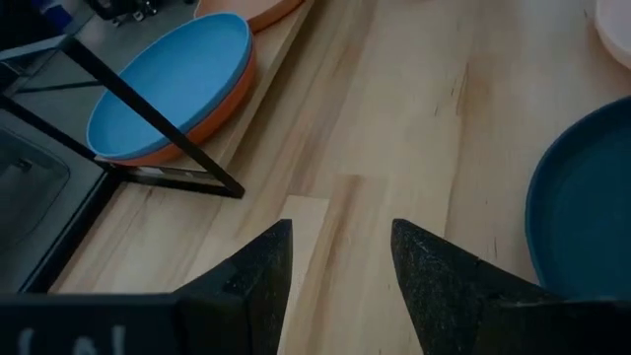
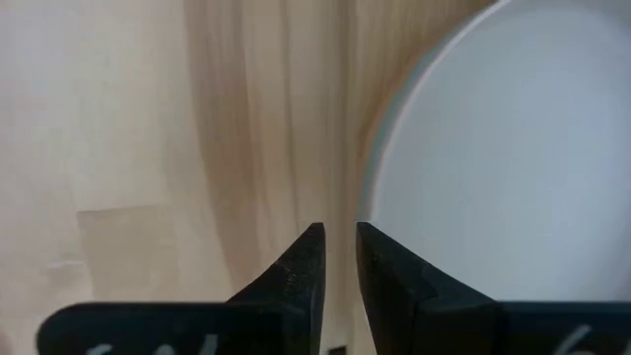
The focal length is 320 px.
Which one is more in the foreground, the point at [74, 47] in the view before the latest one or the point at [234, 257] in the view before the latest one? The point at [234, 257] in the view before the latest one.
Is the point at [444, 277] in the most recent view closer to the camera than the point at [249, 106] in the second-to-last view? Yes.
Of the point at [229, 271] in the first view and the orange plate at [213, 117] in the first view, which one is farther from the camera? The orange plate at [213, 117] in the first view.
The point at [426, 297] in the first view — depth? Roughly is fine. Roughly 8 centimeters.
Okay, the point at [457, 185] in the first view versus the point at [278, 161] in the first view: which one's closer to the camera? The point at [457, 185] in the first view.
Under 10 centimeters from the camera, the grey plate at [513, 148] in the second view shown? No.
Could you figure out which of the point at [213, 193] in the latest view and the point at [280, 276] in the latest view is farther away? The point at [213, 193] in the latest view.
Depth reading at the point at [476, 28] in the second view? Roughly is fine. Roughly 17 centimeters.
